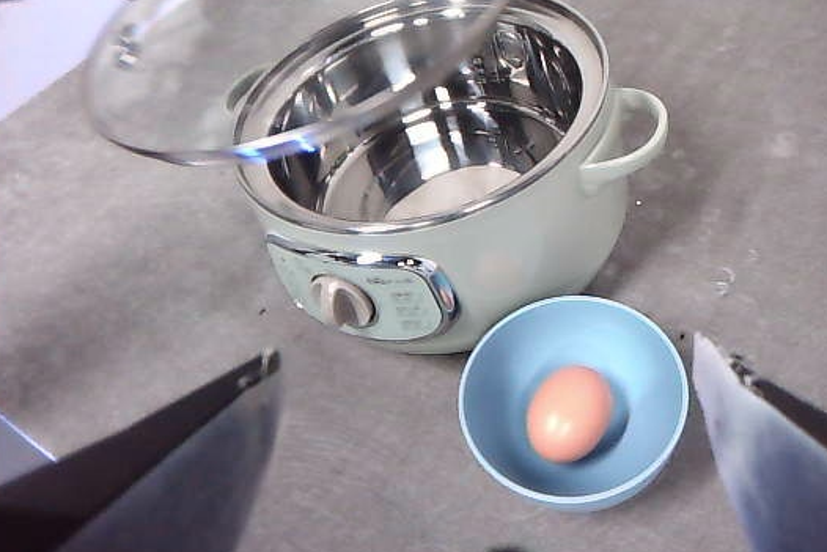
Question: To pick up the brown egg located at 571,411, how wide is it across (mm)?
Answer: 42

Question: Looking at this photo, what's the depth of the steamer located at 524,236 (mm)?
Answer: 382

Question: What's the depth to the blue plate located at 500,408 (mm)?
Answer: 403

